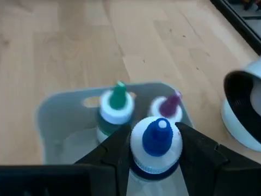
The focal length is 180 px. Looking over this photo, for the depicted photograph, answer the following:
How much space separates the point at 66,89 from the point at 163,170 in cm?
21.3

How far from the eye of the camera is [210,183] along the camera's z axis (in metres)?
0.063

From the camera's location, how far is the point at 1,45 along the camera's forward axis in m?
0.288

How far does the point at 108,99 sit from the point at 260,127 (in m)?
0.194

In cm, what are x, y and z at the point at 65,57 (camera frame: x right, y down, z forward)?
(-10.7, -6.6, 29.4)

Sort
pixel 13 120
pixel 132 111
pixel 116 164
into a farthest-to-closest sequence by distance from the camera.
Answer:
1. pixel 13 120
2. pixel 132 111
3. pixel 116 164

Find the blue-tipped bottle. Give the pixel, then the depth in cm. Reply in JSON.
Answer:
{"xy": [155, 143], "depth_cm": 7.8}

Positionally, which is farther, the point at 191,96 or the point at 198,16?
the point at 198,16

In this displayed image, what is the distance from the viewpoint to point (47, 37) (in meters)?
0.312

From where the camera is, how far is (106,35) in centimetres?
33.8

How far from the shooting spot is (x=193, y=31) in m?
0.388

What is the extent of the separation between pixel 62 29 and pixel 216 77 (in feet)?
0.979

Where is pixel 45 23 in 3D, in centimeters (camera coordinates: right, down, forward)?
(-15.6, -13.7, 33.1)

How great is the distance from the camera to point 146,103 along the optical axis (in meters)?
0.189

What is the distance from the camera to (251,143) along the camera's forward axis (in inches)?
9.66

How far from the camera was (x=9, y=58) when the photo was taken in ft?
0.908

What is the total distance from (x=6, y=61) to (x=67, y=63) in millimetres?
88

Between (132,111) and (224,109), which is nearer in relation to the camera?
(132,111)
